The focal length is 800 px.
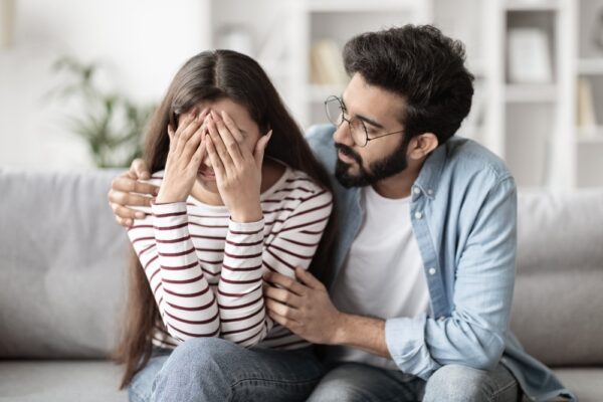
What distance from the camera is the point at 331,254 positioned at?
5.95 feet

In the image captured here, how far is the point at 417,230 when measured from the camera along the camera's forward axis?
5.67 ft

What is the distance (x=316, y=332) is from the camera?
1642 mm

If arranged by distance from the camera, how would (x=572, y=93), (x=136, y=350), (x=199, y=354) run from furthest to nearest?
1. (x=572, y=93)
2. (x=136, y=350)
3. (x=199, y=354)

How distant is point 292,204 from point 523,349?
0.65 meters

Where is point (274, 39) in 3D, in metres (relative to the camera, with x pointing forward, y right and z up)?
(4.52, -0.15, 0.91)

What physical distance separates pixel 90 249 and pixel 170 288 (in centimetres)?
52

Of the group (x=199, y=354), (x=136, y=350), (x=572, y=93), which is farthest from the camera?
(x=572, y=93)

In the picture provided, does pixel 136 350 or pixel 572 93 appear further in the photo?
pixel 572 93

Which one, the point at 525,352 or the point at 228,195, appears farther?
the point at 525,352

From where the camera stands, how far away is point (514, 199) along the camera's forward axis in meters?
1.67

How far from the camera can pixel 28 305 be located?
198 centimetres

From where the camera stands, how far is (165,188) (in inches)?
62.6

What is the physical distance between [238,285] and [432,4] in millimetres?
3171

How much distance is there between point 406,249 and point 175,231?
0.52 metres

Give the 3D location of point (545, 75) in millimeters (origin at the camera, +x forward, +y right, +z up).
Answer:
(4297, 1313, 674)

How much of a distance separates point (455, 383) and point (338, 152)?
22.4 inches

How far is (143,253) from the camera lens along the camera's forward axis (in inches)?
66.6

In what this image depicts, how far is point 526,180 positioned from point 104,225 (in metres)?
3.08

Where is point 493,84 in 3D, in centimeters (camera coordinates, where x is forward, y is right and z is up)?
(427, 103, 62)

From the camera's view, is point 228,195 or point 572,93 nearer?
point 228,195

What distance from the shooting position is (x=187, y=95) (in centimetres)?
163

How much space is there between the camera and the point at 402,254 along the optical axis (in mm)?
1772
